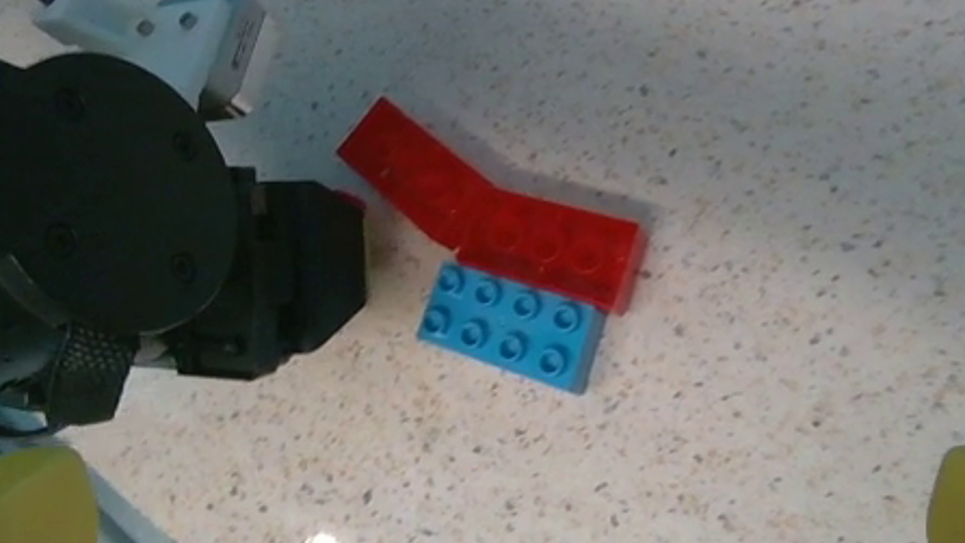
Given the gripper's current pointing direction, how far ahead of the fingertips is the blue lego @ (539, 334)?
[A] 48.3 cm
[B] 29.3 cm
[C] 17.8 cm
[D] 79.5 cm
=> [C] 17.8 cm
State whether the blue lego @ (539, 334) appears left or right of the gripper.
[A] right
[B] left
=> [A] right
